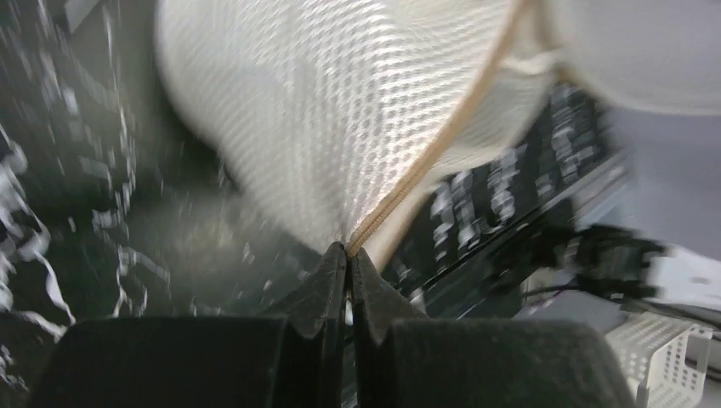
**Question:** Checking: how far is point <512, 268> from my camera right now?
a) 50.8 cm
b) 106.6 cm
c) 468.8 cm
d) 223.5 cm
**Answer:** a)

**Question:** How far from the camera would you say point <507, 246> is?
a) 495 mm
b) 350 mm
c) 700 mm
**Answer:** a)

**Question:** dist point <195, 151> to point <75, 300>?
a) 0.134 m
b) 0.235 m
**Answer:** a)

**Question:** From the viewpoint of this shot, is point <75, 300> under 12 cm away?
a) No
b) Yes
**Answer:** a)

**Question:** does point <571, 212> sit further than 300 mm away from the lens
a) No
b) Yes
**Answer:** b)

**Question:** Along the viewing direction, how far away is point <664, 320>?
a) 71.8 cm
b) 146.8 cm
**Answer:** a)

